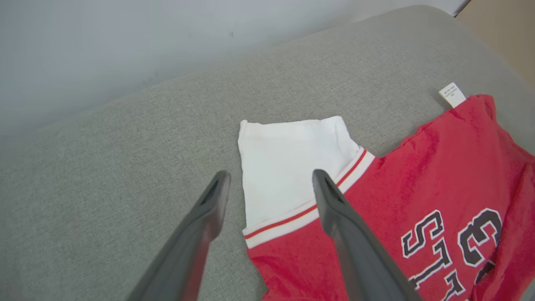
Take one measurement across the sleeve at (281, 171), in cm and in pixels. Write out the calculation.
Actual span ≈ 11.0 cm
Edge pixels: (242, 176), (347, 165)
Apparent span = sqrt((347 - 242)^2 + (176 - 165)^2) = 106 px
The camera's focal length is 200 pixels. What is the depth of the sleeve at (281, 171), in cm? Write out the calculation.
Depth = focal length * actual span / apparent span = 200 * 11.0 / 106 = 20.8 cm
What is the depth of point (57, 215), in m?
0.175
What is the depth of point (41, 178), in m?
0.190
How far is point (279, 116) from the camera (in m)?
0.242
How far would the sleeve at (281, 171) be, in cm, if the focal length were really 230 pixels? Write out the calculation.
Depth = focal length * actual span / apparent span = 230 * 11.0 / 106 = 23.9 cm
